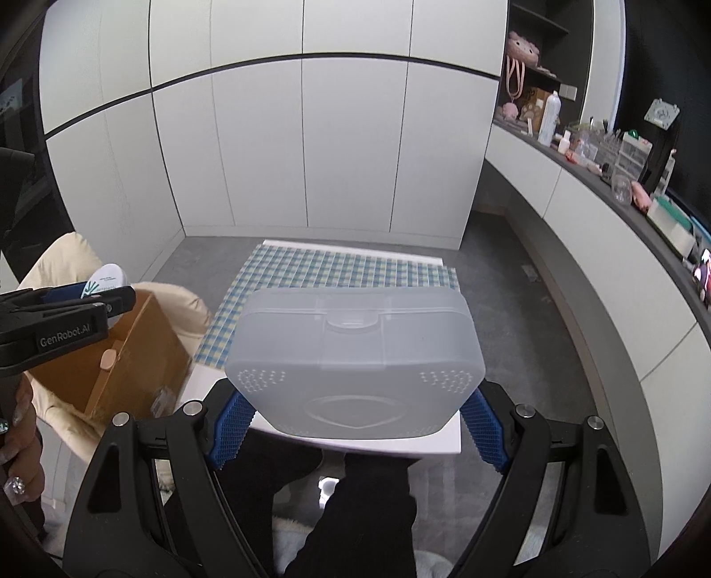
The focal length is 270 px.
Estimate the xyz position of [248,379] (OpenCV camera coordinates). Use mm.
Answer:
(-32, 29, 73)

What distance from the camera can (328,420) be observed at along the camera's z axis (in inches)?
3.72

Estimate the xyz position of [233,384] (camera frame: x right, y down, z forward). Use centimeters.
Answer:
(-3.9, 3.2, 7.6)

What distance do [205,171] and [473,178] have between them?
1455 mm

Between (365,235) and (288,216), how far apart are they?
45.4 centimetres

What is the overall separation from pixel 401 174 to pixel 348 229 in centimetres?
43.8

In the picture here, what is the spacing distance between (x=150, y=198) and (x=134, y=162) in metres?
0.25

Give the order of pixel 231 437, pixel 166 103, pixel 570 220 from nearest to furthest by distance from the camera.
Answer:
pixel 231 437 → pixel 570 220 → pixel 166 103

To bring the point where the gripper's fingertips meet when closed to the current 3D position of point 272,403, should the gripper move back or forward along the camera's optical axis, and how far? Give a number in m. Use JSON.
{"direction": "back", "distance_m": 0.045}

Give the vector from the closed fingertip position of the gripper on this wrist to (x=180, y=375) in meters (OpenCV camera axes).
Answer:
(-0.385, 0.168, 0.353)

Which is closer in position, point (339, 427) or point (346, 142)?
point (339, 427)

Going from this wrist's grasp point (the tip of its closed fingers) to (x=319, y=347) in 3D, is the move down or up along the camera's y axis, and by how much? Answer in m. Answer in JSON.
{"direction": "up", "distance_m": 0.019}

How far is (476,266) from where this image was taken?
147.9 centimetres

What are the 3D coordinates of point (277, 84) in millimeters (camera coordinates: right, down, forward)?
(-359, -898, 978)

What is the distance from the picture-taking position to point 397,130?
112.6 cm

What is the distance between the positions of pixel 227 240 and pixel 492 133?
1601mm

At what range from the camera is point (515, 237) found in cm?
175.0

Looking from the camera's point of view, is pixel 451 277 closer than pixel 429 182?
Yes

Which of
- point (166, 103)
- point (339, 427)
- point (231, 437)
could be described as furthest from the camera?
point (166, 103)

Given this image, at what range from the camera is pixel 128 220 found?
3.376 feet

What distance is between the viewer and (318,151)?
3.996 ft

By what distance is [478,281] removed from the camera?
138.4 centimetres

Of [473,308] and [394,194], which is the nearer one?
[473,308]

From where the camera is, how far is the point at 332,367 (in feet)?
0.22

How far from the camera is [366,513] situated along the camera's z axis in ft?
0.88

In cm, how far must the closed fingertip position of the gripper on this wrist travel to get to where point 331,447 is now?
38.9

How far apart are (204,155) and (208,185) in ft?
0.61
